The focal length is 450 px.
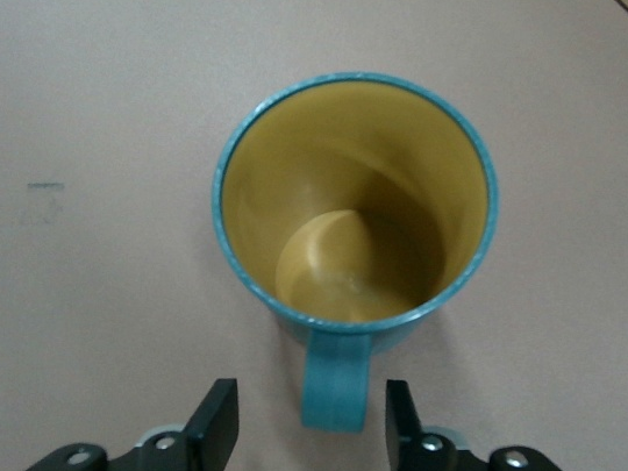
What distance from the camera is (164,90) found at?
270 mm

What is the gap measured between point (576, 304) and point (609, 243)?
0.126 ft

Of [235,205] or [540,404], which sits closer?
[235,205]

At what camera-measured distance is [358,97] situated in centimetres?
14.8

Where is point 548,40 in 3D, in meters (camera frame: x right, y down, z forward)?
(0.143, -0.119, 0.269)

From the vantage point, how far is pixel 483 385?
0.645 ft

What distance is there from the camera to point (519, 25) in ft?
0.902

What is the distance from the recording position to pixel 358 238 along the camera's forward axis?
0.225 meters

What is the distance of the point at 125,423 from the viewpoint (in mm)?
200

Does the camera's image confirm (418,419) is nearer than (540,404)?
Yes

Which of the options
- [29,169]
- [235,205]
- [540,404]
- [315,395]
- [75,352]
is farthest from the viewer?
[29,169]

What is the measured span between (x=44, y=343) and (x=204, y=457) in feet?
0.447

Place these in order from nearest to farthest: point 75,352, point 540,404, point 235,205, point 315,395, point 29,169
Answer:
point 315,395 → point 235,205 → point 540,404 → point 75,352 → point 29,169

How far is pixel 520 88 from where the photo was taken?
10.10 inches

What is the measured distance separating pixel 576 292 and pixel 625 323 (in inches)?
1.01

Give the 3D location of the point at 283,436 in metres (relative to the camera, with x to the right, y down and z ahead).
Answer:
(-0.013, 0.088, 0.194)

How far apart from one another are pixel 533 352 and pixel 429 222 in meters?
0.079

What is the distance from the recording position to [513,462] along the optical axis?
101 millimetres

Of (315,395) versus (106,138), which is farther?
(106,138)

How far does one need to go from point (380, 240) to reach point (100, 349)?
143 millimetres

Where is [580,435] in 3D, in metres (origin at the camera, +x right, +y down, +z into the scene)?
(0.116, 0.087, 0.186)

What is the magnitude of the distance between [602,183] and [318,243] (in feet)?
0.508

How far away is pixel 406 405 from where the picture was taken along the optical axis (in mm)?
136
